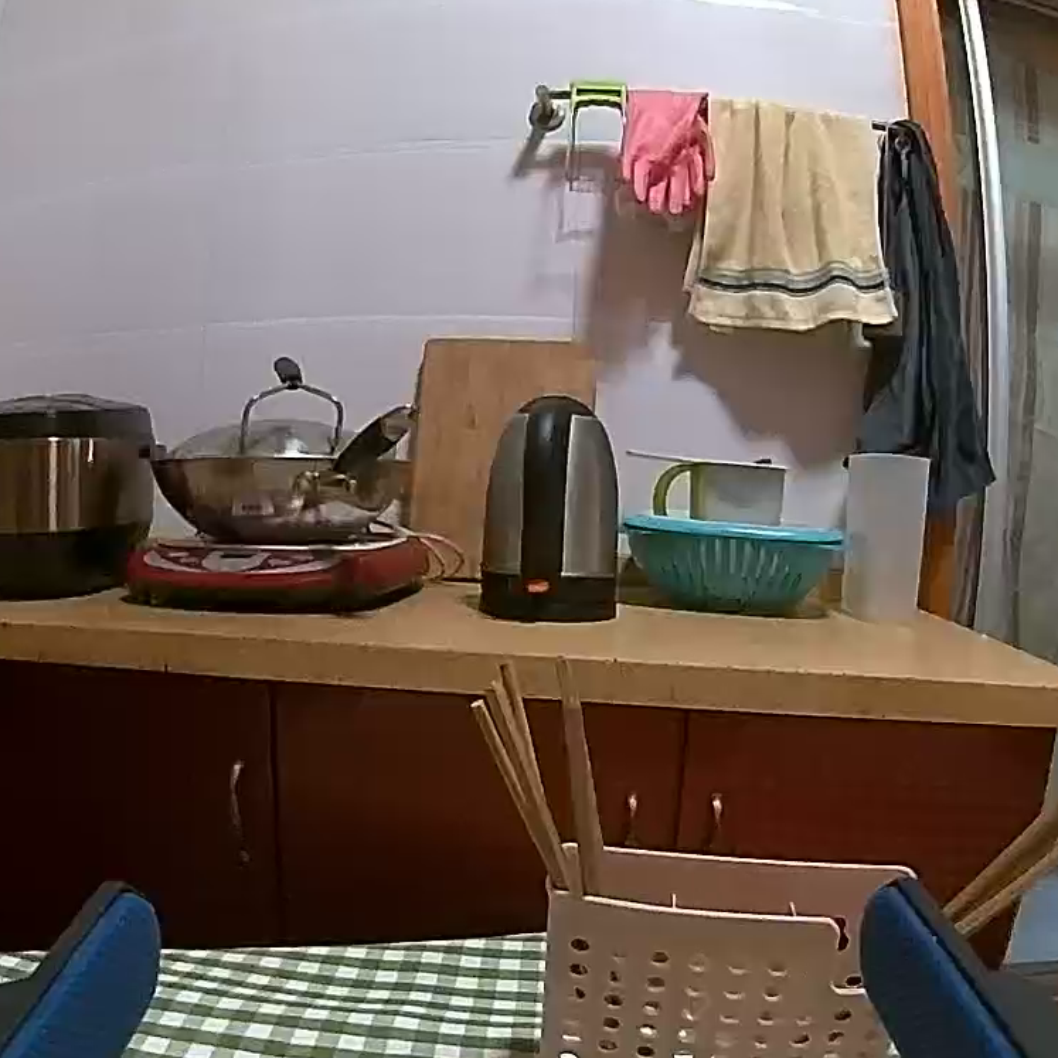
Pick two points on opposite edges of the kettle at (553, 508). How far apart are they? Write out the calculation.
Actual size: about 14.0 cm
Endpoints: (485, 506), (618, 510)
Apparent size = sqrt((618 - 485)^2 + (510 - 506)^2) = 133 px
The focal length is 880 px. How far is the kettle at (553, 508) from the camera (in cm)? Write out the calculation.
Depth = focal length * actual size / apparent size = 880 * 14.0 / 133 = 92.6 cm
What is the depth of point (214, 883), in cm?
80.5
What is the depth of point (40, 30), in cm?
120.4
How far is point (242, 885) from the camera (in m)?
0.802
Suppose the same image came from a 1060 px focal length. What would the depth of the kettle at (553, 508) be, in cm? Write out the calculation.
Depth = focal length * actual size / apparent size = 1060 * 14.0 / 133 = 111.6 cm
